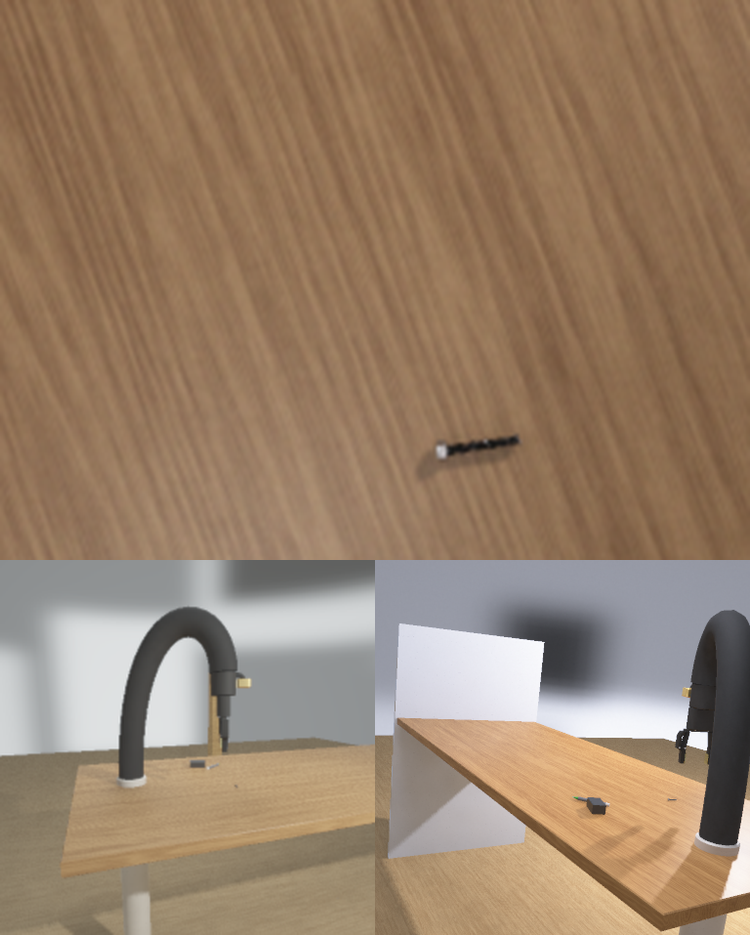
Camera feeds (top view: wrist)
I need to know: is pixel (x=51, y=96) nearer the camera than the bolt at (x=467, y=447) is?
no
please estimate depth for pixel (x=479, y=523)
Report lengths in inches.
10.8 in
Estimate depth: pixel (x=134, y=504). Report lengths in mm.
292 mm
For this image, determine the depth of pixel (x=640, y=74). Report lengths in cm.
28.7 cm
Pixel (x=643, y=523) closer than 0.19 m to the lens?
no
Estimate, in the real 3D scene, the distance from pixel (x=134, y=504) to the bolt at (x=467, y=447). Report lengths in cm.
10.6 cm
